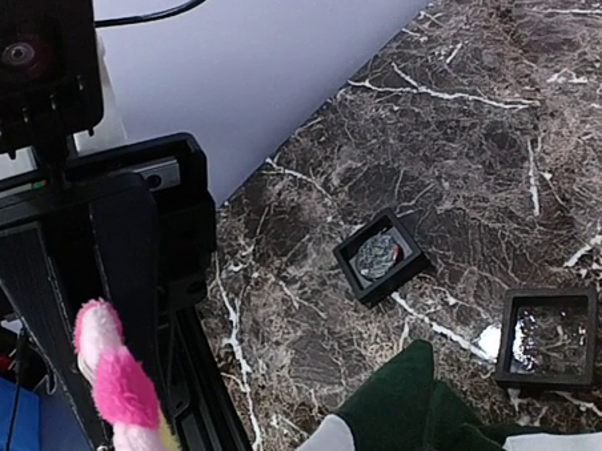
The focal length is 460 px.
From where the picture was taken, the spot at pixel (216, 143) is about 629 millimetres away.
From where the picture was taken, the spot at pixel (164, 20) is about 533 millimetres away.
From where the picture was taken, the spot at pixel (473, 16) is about 543 millimetres away.
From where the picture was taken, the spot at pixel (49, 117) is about 99 millimetres away.
